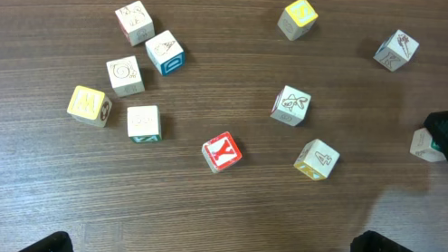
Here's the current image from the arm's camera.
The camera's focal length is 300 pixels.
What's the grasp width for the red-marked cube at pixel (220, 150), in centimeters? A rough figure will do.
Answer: roughly 3 cm
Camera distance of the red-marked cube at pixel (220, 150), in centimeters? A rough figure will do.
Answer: roughly 29 cm
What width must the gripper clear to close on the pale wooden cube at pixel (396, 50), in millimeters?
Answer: roughly 36 mm
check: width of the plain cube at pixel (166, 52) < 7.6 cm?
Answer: yes
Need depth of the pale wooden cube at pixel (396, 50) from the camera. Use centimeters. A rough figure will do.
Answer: roughly 34 cm
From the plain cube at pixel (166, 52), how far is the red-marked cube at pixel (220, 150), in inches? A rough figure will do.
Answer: roughly 5 in
